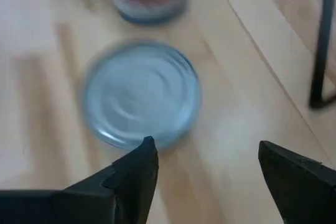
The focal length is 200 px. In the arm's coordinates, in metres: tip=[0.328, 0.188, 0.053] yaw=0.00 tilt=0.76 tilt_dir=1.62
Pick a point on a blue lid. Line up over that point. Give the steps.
Blue lid: at (139, 93)
Going straight down, the gripper lands at: (209, 162)
Offset right in the picture ≈ -0.049 m
Offset up in the picture ≈ 0.043 m
Picture right, in the arm's axes = (cos(yaw), sin(yaw)) = (cos(0.00), sin(0.00)) = (1.000, 0.000)
Picture up, in the arm's axes = (-sin(yaw), cos(yaw)) = (0.000, 1.000)
Move = offset right × picture right + offset up × picture up = -0.049 × (1.000, 0.000) + 0.043 × (0.000, 1.000) = (-0.049, 0.043) m
Target = tip + move = (0.328, 0.188) + (-0.049, 0.043) = (0.279, 0.231) m
Length of the move = √((-0.049)² + 0.043²) = 0.065 m
Lined up already (within 0.02 m)? 0.065 ≥ 0.02, so no
